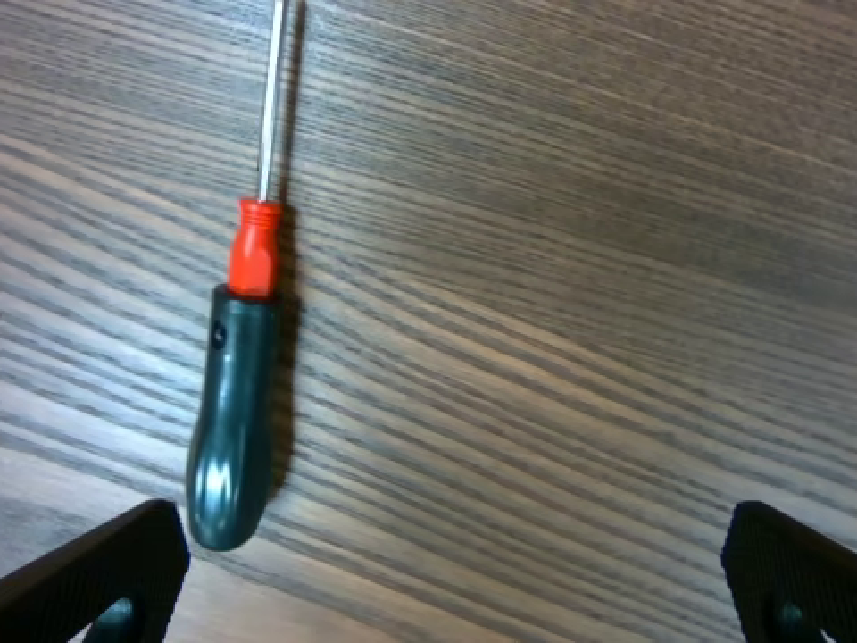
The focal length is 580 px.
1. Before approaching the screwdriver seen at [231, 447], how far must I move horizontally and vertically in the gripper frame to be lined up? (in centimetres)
5.8 cm to the left, then 2.3 cm down
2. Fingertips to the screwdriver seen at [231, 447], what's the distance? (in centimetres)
8.0 cm
